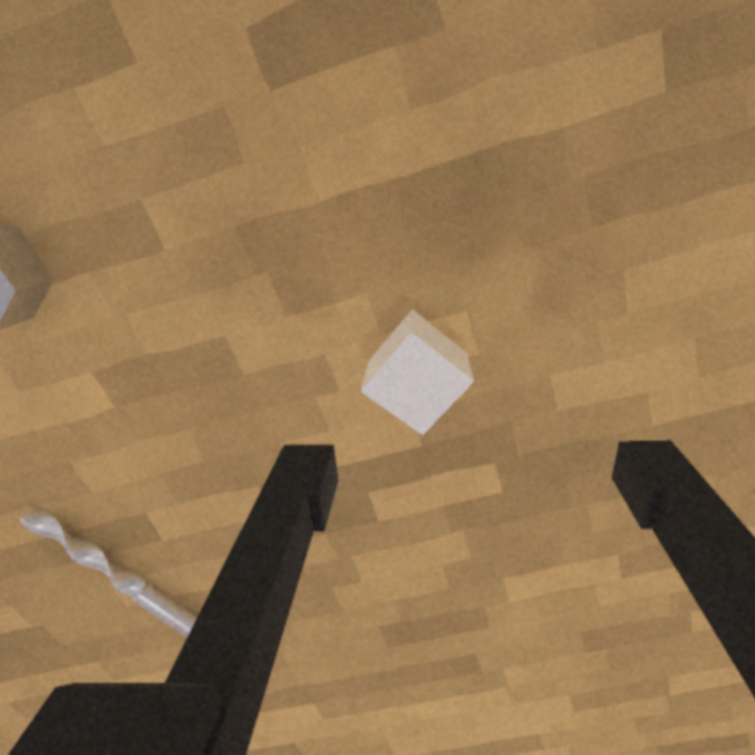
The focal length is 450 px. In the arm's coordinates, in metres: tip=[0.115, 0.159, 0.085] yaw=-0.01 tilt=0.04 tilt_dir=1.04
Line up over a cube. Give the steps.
Cube: pixel (417, 373)
Going straight down, the gripper lands at: (457, 378)
Gap right in the image ≈ -0.013 m
Gap up in the image ≈ 0.002 m
Image right, in the arm's axes = (cos(yaw), sin(yaw)) = (cos(-0.01), sin(-0.01)) = (1.000, -0.010)
Image up, in the arm's axes = (-sin(yaw), cos(yaw)) = (0.010, 1.000)
Move = gap right × image right + gap up × image up = -0.013 × (1.000, -0.010) + 0.002 × (0.010, 1.000) = (-0.013, 0.002) m
Goal = tip + move = (0.115, 0.159) + (-0.013, 0.002) = (0.102, 0.161) m
Length of the move = √((-0.013)² + 0.002²) = 0.013 m
Lined up before the move (within 0.02 m)? 0.013 < 0.02, so yes
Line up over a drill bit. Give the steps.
Drill bit: pixel (117, 573)
Going straight down, the gripper lands at: (457, 378)
Gap right in the image ≈ -0.157 m
Gap up in the image ≈ -0.106 m
Image right, in the arm's axes = (cos(yaw), sin(yaw)) = (cos(-0.01), sin(-0.01)) = (1.000, -0.010)
Image up, in the arm's axes = (-sin(yaw), cos(yaw)) = (0.010, 1.000)
Move = gap right × image right + gap up × image up = -0.157 × (1.000, -0.010) + (-0.106) × (0.010, 1.000) = (-0.158, -0.104) m
Goal = tip + move = (0.115, 0.159) + (-0.158, -0.104) = (-0.043, 0.055) m
Length of the move = √((-0.158)² + (-0.104)²) = 0.189 m
Lined up before the move (within 0.02 m)? 0.189 ≥ 0.02, so no
